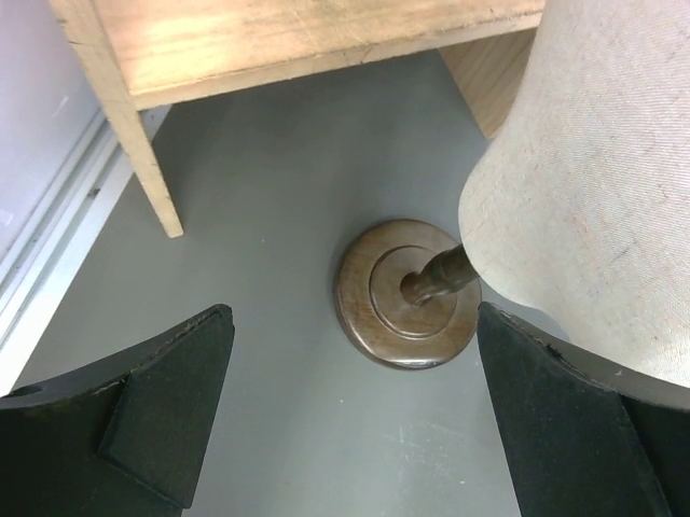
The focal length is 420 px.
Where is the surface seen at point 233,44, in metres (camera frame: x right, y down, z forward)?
(-0.063, -0.116, 0.225)

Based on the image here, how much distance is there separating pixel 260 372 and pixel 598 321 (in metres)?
0.304

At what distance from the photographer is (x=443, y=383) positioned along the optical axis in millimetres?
425

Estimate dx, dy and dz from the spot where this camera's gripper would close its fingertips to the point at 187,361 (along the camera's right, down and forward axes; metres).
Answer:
(-0.044, 0.008, -0.039)

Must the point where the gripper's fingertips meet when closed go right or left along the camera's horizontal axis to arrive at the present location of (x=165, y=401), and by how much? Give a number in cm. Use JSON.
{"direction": "left", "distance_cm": 4.4}

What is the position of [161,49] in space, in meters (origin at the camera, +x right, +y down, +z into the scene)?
(-0.097, -0.108, 0.214)

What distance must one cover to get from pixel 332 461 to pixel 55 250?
0.323 metres

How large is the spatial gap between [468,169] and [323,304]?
9.55 inches

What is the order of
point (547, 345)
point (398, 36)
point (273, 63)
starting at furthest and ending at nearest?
1. point (398, 36)
2. point (273, 63)
3. point (547, 345)

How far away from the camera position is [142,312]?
1.240ft

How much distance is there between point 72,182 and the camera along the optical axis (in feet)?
1.360

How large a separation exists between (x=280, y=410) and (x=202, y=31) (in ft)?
1.002

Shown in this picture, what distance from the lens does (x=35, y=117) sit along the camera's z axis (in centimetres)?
36.9

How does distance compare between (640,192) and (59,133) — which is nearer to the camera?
(640,192)

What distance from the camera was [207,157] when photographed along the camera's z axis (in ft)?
1.418

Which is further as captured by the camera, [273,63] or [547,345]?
[273,63]

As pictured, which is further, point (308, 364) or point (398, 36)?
point (308, 364)

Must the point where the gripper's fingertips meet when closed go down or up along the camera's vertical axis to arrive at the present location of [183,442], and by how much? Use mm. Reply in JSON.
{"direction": "down", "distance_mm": 28}

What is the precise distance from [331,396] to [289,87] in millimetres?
339

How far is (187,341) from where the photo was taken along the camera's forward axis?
0.111 meters

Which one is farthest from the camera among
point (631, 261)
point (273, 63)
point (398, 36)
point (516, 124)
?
point (398, 36)

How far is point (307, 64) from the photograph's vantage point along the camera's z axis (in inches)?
9.45

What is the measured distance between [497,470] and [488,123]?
1.276 ft

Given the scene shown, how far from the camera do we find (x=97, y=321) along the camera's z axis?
368 millimetres

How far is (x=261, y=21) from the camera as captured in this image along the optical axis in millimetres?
233

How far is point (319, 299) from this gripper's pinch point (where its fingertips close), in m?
0.272

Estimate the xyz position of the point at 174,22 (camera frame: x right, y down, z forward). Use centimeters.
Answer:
(-9.3, -12.5, 22.0)
